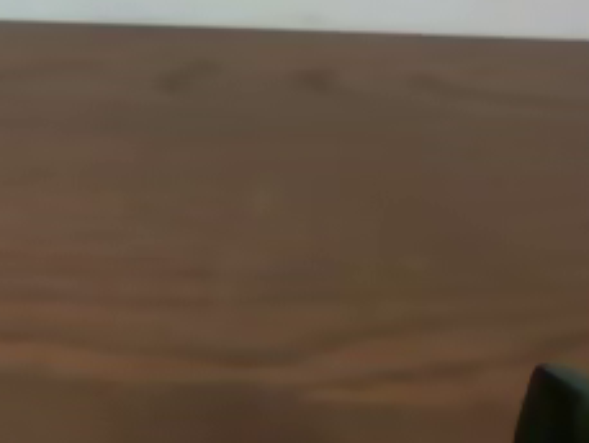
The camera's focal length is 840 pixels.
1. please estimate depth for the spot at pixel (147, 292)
14.3 in.
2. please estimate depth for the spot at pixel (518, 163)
19.3 in.
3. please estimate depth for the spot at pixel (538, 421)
4.0 in.
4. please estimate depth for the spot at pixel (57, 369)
12.5 in.
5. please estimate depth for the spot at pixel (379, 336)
14.3 in.
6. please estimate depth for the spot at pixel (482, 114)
20.9 in.
